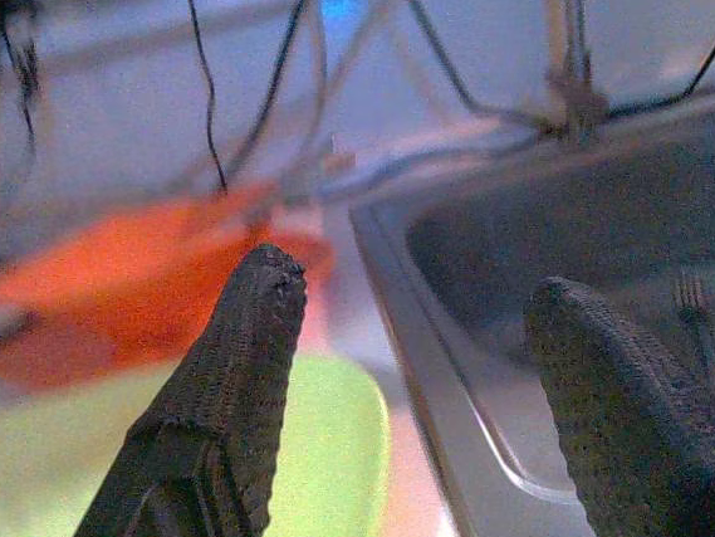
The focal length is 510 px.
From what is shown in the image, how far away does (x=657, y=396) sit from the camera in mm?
64

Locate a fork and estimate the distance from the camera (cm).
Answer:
(695, 317), 49.1 cm

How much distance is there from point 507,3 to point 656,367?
528 millimetres

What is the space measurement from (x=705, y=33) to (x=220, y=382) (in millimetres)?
682

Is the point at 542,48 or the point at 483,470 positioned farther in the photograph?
the point at 542,48

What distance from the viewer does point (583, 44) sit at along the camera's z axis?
490 millimetres

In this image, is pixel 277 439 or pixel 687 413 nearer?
pixel 687 413

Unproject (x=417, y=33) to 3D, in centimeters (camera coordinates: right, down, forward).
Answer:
(6.0, -23.3, 50.2)

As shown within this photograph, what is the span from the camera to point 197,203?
41.3cm

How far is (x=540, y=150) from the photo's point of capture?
1.719 ft

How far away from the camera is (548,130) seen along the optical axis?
21.23 inches

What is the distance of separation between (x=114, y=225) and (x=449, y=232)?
0.920 ft

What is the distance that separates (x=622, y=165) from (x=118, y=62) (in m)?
0.49

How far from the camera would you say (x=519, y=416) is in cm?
19.4

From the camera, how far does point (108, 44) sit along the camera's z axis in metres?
0.47

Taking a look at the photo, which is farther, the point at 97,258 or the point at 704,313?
the point at 704,313

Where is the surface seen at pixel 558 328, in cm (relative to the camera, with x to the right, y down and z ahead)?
(3.6, 1.1, 9.0)

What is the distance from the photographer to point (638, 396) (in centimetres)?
6.5
